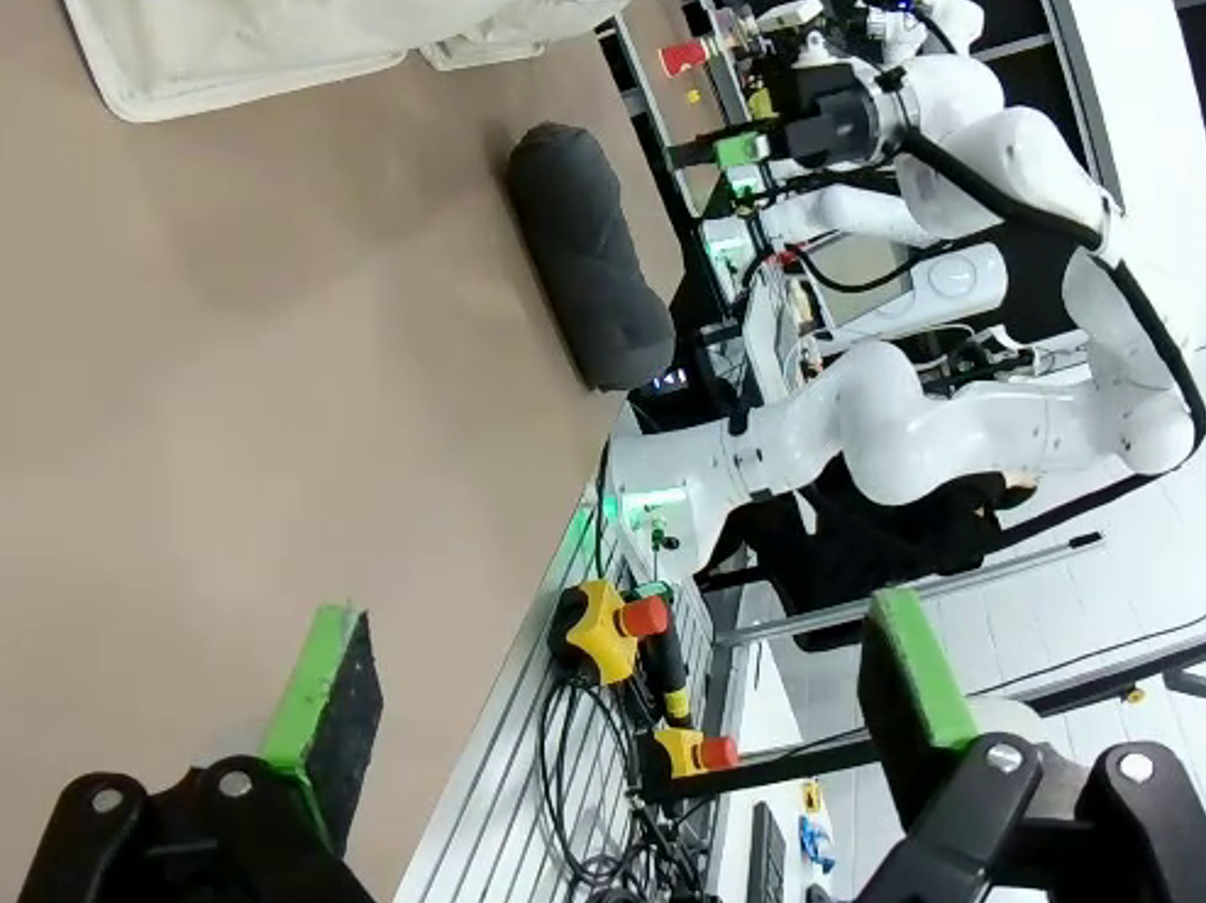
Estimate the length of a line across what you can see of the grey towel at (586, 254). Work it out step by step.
Real size ≈ 21.2 cm
Endpoints: (537, 126), (638, 387)
Size in the image = √((638 − 537)² + (387 − 126)²) = 280 px
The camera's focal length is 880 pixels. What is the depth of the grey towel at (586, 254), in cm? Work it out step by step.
Distance = focal length × real size ÷ size in the image = 880 × 21.2 ÷ 280 = 66.6 cm
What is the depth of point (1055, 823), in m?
0.093
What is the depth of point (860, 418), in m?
0.968
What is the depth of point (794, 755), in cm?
75.1
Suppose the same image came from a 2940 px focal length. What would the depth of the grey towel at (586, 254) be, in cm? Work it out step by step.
Distance = focal length × real size ÷ size in the image = 2940 × 21.2 ÷ 280 = 222.6 cm
